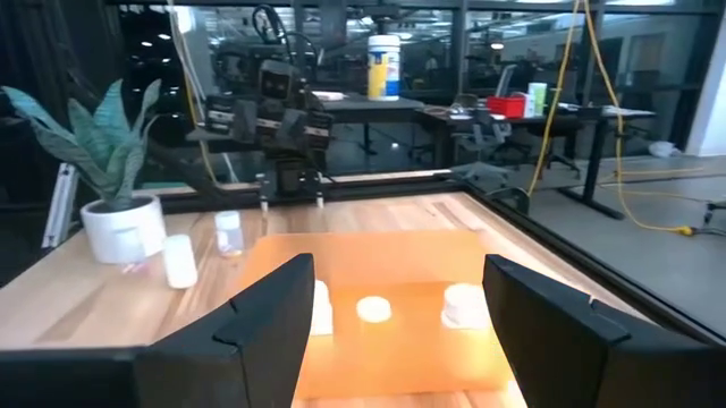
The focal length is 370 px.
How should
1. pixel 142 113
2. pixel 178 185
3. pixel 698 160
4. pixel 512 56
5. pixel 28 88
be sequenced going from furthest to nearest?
pixel 698 160 > pixel 512 56 > pixel 178 185 > pixel 28 88 > pixel 142 113

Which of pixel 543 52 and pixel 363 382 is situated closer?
pixel 363 382

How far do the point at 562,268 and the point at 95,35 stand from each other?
2.713m

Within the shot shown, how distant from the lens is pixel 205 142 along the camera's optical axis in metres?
1.202

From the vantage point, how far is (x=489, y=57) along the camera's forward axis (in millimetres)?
3746

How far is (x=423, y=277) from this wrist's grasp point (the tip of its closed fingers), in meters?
0.357

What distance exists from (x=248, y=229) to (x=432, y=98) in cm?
326.6

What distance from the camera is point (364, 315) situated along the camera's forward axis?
0.967ft

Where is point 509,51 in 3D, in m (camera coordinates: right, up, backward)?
(1.435, 1.572, -3.726)

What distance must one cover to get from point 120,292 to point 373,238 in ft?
1.039

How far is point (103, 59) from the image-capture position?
2.194 meters

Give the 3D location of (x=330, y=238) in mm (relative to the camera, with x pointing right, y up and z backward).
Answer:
(-46, -39, -437)

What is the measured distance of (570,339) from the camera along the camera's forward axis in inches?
2.66

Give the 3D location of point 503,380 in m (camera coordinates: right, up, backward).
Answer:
(0.109, -0.143, -0.299)

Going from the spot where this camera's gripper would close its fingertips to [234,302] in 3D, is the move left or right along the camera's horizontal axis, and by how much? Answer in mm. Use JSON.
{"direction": "left", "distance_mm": 38}

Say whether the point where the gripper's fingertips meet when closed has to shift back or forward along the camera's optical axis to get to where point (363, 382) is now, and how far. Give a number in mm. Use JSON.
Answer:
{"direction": "forward", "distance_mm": 184}

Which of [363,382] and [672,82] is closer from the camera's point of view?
[363,382]

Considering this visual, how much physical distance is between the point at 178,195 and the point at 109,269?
27.4cm

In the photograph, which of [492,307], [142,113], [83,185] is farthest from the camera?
[83,185]

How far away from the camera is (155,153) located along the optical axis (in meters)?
0.673

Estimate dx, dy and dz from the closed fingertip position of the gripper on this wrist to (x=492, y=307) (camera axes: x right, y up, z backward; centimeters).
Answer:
(2.3, -0.9, 1.1)

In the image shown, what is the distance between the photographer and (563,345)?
6.9cm

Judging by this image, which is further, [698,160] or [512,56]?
[698,160]

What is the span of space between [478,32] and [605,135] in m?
1.597

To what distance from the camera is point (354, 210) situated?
70.6cm

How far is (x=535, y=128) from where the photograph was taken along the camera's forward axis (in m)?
2.868

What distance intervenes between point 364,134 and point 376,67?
7.574 feet
